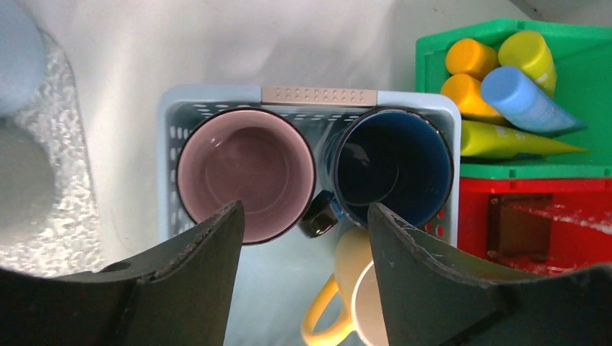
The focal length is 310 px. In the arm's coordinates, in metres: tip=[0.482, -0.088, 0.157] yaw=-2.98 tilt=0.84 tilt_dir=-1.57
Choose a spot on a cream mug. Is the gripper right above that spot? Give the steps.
Cream mug: pixel (351, 281)
Going straight down, the gripper lands at: (281, 187)
Error right in the image ≈ 0.040 m
Error up in the image ≈ -0.057 m
Image right, in the arm's axes = (cos(yaw), sin(yaw)) = (cos(-2.98), sin(-2.98)) = (-0.987, -0.161)
Image up, in the arm's axes = (-sin(yaw), cos(yaw)) = (0.161, -0.987)
Move = error right * image right + error up * image up = 0.040 * (-0.987, -0.161) + (-0.057) * (0.161, -0.987) = (-0.049, 0.050) m
Target = tip + move = (0.482, -0.088) + (-0.049, 0.050) = (0.433, -0.038) m
Length of the move = sqrt((-0.049)^2 + 0.050^2) = 0.070 m
Lined up (within 0.02 m)? 0.070 >= 0.02, so no
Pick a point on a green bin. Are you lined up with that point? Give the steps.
Green bin: pixel (579, 43)
Going straight down, the gripper lands at: (281, 187)
Error right in the image ≈ 0.236 m
Error up in the image ≈ 0.119 m
Image right, in the arm's axes = (cos(yaw), sin(yaw)) = (cos(-2.98), sin(-2.98)) = (-0.987, -0.161)
Image up, in the arm's axes = (-sin(yaw), cos(yaw)) = (0.161, -0.987)
Move = error right * image right + error up * image up = 0.236 * (-0.987, -0.161) + 0.119 * (0.161, -0.987) = (-0.214, -0.155) m
Target = tip + move = (0.482, -0.088) + (-0.214, -0.155) = (0.268, -0.243) m
Length of the move = sqrt((-0.214)^2 + (-0.155)^2) = 0.264 m
Lined up (within 0.02 m)? 0.264 >= 0.02, so no
